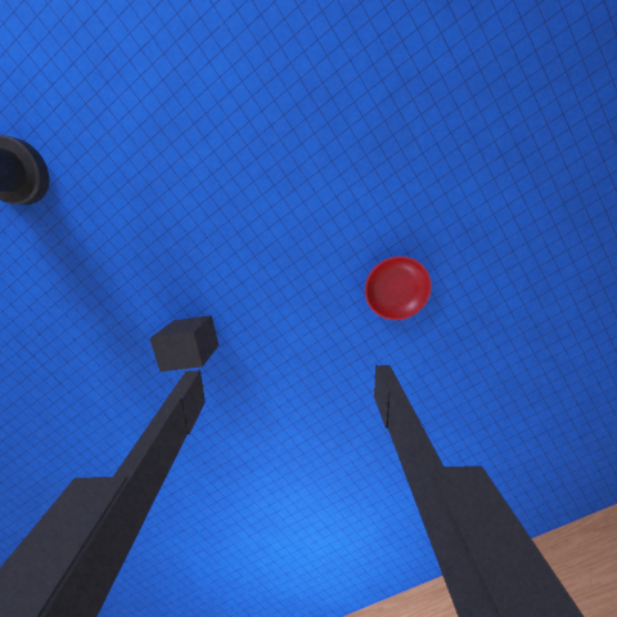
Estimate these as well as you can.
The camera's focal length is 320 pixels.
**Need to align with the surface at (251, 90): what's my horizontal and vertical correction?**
The offset is 6.0 centimetres left and 22.6 centimetres up.

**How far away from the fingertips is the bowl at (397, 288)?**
Approximately 35.7 centimetres.

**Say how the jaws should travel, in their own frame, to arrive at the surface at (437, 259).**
About 20.6 centimetres right, 0.8 centimetres up and 32.4 centimetres forward.

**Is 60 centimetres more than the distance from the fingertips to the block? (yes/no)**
yes

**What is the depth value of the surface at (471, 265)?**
It's about 47.1 centimetres away.

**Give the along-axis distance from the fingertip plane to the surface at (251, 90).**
About 34.4 centimetres along the axis.

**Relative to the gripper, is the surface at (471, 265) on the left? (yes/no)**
no

